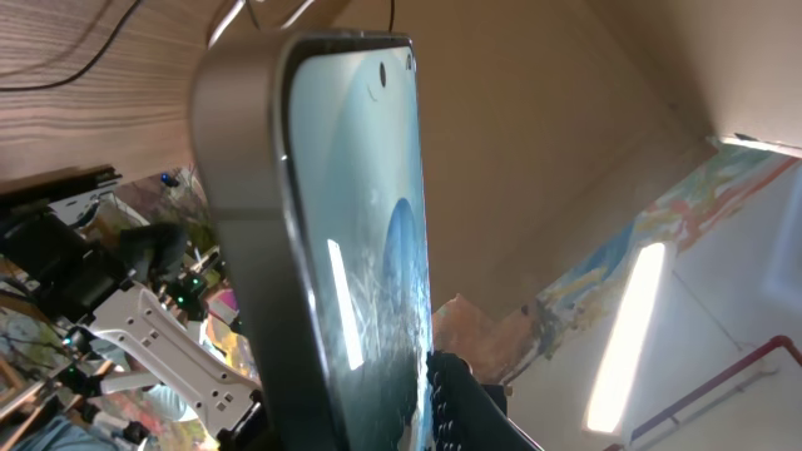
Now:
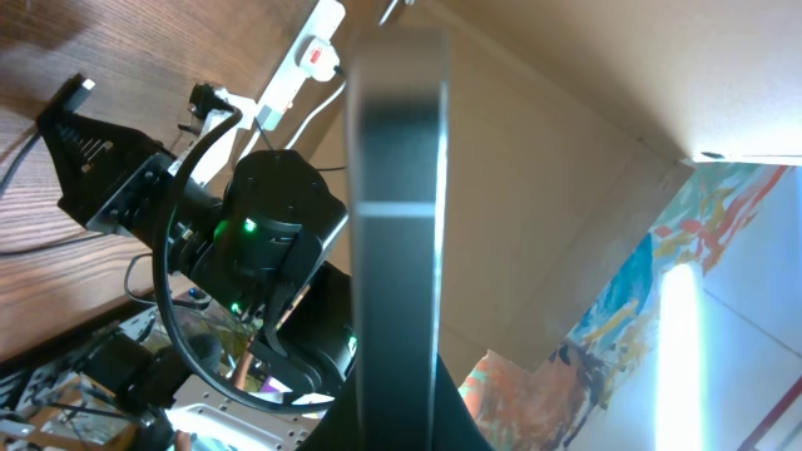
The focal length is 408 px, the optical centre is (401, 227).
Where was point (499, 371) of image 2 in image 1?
[460, 310]
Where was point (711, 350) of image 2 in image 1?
[660, 325]
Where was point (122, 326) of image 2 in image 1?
[52, 206]
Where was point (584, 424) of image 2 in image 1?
[526, 368]
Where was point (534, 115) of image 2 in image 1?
[567, 54]
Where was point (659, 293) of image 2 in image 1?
[630, 265]
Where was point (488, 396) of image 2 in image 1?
[444, 329]
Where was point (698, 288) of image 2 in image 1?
[667, 266]
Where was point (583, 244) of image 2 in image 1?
[580, 207]
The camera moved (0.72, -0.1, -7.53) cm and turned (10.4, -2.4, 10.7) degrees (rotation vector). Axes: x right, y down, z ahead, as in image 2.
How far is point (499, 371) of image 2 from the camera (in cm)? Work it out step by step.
Same point in image 1: (460, 310)
Lens distortion: small
Without the rotation = (460, 310) rotated by (-10.4, 2.4, -10.7) degrees = (504, 376)
Shift in x = 504 − 499 = 5 px, too small to triangulate
Depth ≈ 293.9 cm
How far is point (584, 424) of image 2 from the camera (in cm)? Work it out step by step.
Same point in image 1: (526, 368)
Lens distortion: small
Without the rotation = (526, 368) rotated by (-10.4, 2.4, -10.7) degrees = (590, 429)
Shift in x = 590 − 584 = 6 px, too small to triangulate
Depth ≈ 298.6 cm
